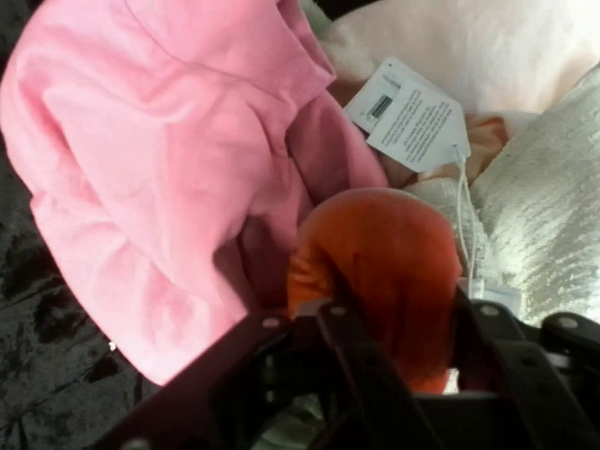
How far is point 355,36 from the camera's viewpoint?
0.192 metres

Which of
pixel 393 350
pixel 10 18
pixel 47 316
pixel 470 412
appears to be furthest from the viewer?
pixel 47 316

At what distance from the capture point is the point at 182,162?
19.1 cm

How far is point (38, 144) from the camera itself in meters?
0.219

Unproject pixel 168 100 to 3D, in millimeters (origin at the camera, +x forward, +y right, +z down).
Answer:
(188, -54, -51)

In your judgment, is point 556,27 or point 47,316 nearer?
point 556,27

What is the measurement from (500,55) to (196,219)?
15.1cm

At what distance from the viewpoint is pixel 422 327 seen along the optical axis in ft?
0.430

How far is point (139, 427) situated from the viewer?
8.5 centimetres

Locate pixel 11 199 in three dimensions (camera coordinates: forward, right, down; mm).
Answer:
(277, -173, -16)

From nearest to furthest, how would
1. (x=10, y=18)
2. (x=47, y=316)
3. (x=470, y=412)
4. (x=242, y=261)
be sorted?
(x=470, y=412) → (x=242, y=261) → (x=10, y=18) → (x=47, y=316)

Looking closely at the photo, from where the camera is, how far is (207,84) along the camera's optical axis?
0.183 m

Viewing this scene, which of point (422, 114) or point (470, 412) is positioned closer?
point (470, 412)

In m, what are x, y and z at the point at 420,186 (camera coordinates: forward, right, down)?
(0.197, 0.052, -0.017)

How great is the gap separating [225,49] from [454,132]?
0.101m

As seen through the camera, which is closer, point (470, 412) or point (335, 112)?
point (470, 412)

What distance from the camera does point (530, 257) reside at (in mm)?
187

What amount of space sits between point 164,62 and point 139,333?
0.155 metres

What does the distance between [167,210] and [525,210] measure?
14.9cm

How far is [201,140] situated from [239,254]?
0.169ft

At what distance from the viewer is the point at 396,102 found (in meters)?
0.194

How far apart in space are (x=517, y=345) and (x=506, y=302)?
87mm

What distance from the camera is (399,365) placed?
5.13 inches
